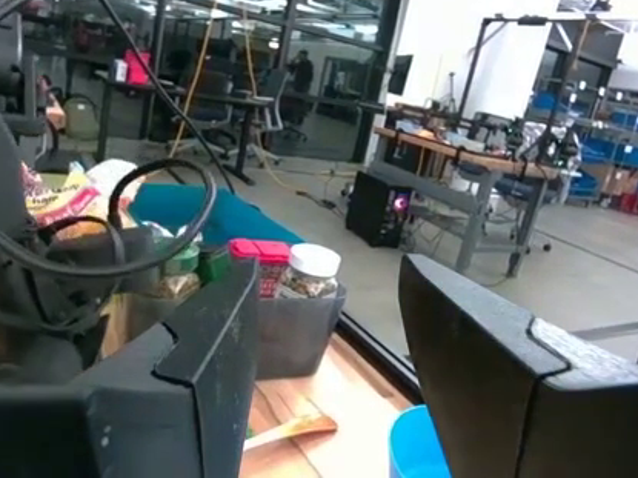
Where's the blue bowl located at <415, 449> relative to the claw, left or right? right
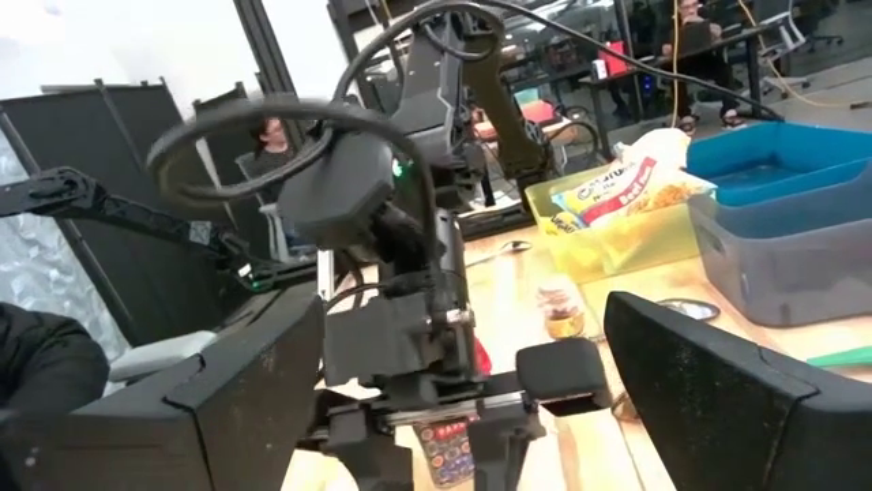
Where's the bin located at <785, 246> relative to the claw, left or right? right
